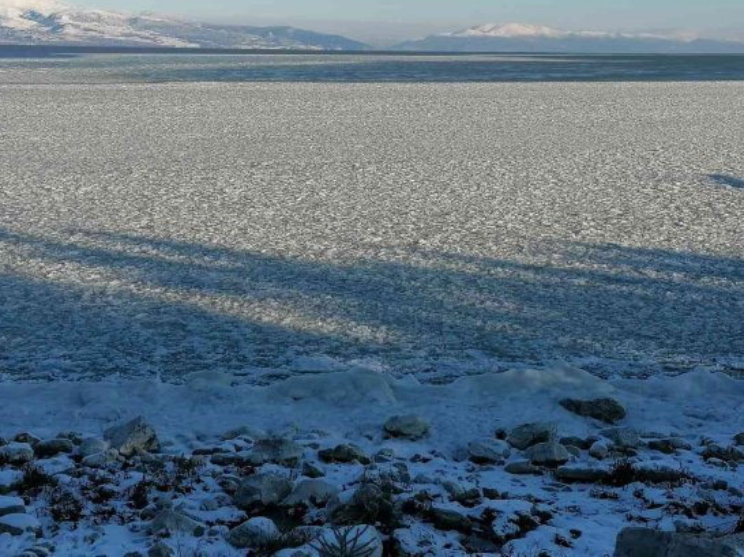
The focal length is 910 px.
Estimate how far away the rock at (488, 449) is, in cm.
445.7
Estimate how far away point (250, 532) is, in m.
3.574
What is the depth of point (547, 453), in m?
4.375
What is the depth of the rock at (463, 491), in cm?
397.9
